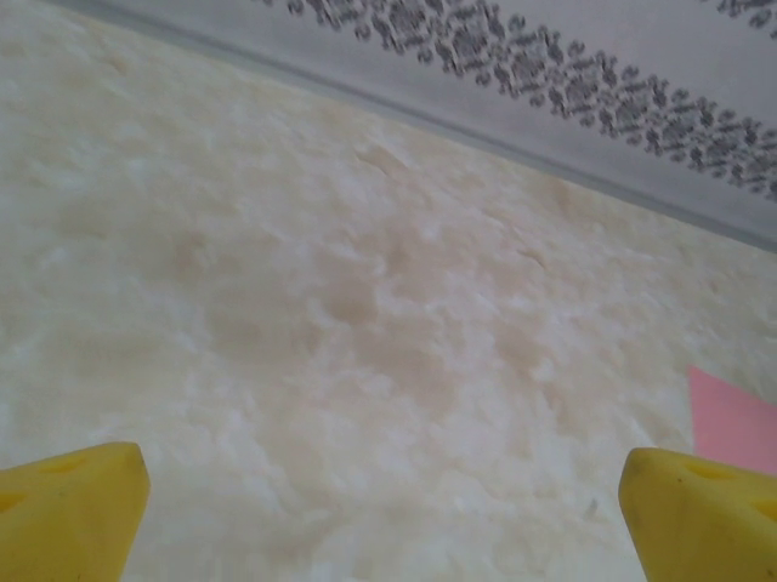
> How far does the arm still need to advance before the fingertips are even with the pink paper sheet near [735, 424]? [millimeters] Number only.
245
> How far laterally do the gripper fingers have to travel to be aligned with the pink paper sheet near [735, 424]? [millimeters] Number only. Use signs: + is left.
-298
